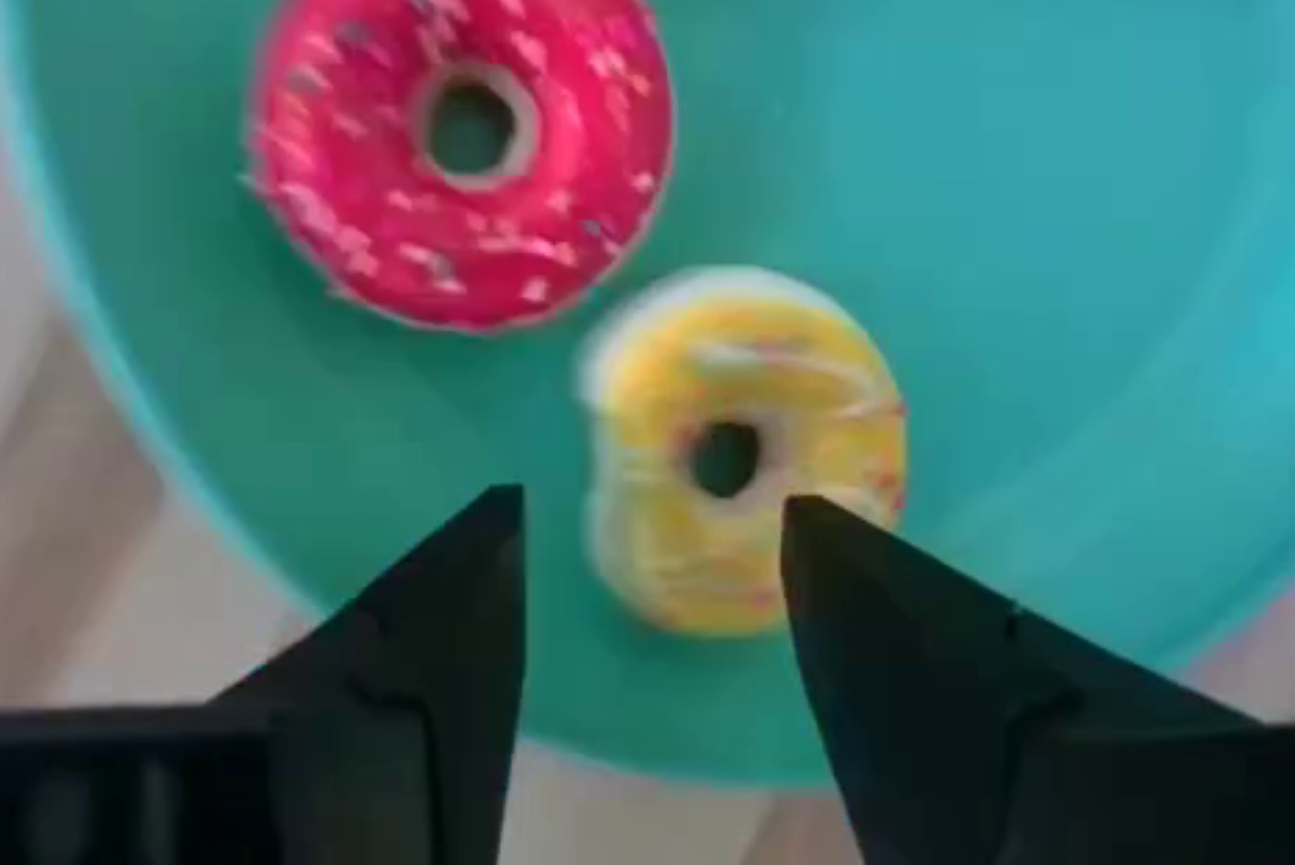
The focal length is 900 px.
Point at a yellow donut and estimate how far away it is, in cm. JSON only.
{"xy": [646, 421], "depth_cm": 12.4}
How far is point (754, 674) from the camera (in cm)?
13.9
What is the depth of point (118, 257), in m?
0.110
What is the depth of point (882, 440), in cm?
13.1
